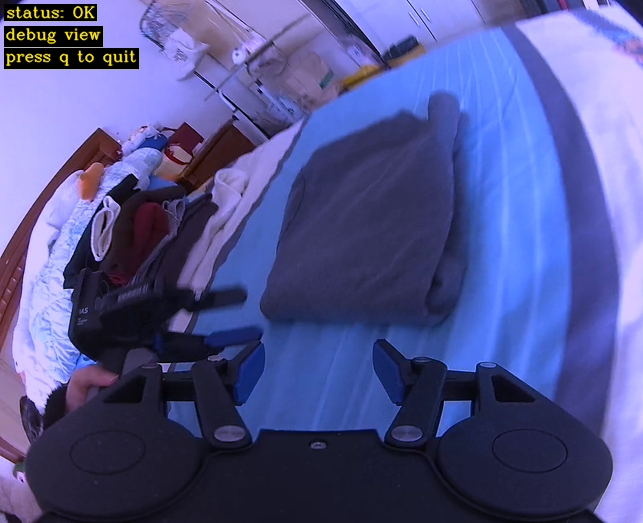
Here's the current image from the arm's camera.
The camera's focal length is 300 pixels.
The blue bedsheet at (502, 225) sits 16.8cm from the camera.
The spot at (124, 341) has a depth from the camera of 21.2cm.
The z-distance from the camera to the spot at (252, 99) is 184.3cm.
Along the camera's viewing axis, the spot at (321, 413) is 20.4cm out.
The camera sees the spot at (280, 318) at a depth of 28.9cm.
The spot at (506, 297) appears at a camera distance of 14.7cm.
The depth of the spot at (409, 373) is 9.2cm.
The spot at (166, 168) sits 117.5cm from the camera.
